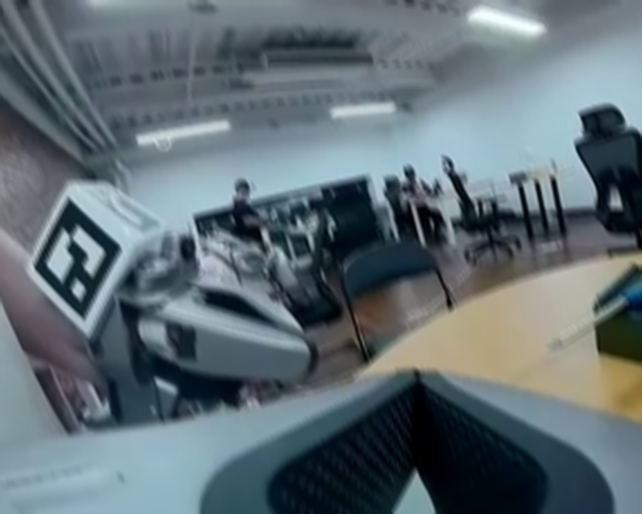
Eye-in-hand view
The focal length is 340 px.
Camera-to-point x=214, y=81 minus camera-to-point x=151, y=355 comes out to 381 cm.
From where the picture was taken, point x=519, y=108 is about 354 cm away.
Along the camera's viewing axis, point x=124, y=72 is 354 cm out.
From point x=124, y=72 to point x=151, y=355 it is 451 cm.
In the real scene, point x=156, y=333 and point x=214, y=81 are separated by 458 cm, point to point.
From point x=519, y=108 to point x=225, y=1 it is 354 cm.
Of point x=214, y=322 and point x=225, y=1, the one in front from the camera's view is point x=214, y=322.
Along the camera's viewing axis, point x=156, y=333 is 19 cm out.
